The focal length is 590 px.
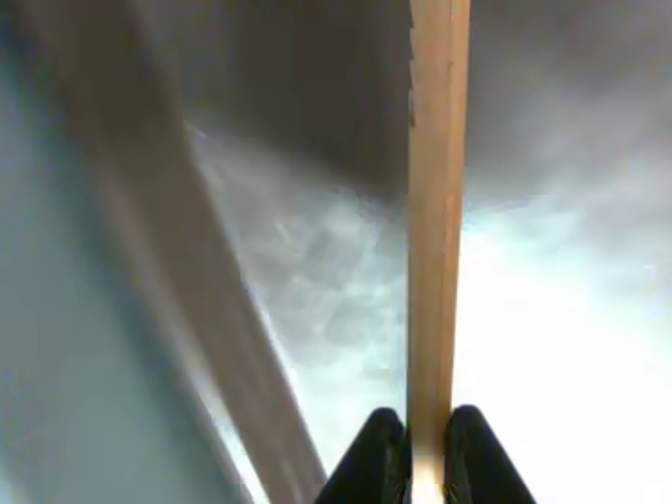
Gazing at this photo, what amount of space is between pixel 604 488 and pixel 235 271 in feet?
0.36

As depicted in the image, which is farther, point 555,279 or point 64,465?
point 64,465

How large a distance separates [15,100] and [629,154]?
0.444 ft

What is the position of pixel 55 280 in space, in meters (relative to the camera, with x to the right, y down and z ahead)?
(-0.069, 0.007, 0.158)

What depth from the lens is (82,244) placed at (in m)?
0.15

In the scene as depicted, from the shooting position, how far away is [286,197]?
129 millimetres

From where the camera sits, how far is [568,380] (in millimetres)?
138

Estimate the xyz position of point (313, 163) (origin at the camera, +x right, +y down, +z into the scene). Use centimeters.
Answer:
(-0.4, -1.9, 12.6)

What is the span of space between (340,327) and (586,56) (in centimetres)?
8.0

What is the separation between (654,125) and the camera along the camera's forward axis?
4.42 inches

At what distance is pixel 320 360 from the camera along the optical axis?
0.472 ft

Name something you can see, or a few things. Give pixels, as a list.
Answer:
- chopstick (438, 121)

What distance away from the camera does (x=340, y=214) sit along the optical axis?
12.9 cm

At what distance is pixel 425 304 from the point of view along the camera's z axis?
8.9 centimetres

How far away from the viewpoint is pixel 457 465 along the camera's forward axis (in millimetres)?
74

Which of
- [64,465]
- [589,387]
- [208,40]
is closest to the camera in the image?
[208,40]

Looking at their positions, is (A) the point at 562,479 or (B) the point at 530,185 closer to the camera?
(B) the point at 530,185

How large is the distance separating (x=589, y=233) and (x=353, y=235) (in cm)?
5.2
